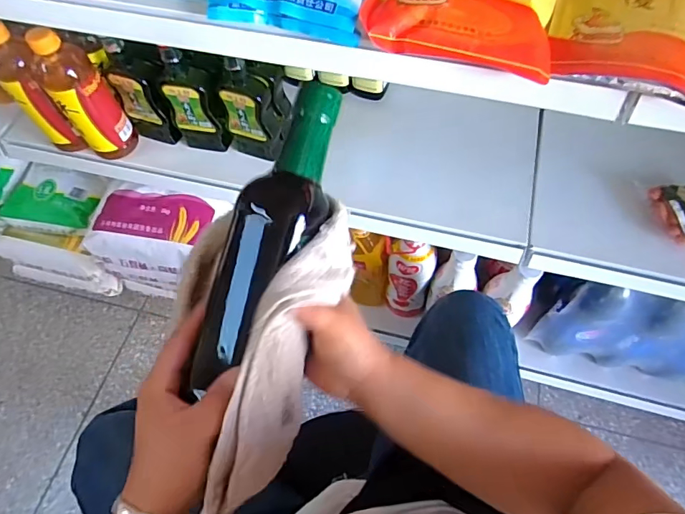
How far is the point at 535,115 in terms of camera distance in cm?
77.0

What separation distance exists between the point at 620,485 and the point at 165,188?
32.03 inches

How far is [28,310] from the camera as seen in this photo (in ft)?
3.936

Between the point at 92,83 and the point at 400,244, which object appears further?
the point at 400,244

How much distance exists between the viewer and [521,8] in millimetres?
397

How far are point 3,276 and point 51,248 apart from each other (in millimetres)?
367

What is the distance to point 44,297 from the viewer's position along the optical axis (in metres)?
1.217

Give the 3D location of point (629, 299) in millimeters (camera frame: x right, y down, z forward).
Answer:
(484, 70, 741)

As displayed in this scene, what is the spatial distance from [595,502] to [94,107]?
2.506 ft

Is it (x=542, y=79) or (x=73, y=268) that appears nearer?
(x=542, y=79)

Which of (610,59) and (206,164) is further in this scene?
(206,164)

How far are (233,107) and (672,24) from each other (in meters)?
0.540

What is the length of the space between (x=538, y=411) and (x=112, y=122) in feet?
2.324

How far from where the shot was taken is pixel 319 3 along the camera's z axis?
40.6 cm

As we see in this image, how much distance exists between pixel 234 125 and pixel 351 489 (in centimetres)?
53.8

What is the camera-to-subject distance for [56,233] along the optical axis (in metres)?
0.976

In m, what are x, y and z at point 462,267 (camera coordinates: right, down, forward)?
(0.214, 0.017, 0.792)

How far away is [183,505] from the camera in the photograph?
0.292 m

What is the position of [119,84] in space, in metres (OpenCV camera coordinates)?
(-0.335, -0.261, 0.684)

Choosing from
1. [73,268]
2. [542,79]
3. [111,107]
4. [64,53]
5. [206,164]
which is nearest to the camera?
[542,79]

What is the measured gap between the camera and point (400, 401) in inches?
12.95

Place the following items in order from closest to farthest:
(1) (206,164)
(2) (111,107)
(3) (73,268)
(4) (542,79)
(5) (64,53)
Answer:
(4) (542,79) < (5) (64,53) < (2) (111,107) < (1) (206,164) < (3) (73,268)

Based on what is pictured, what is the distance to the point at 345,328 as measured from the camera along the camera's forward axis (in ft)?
1.056
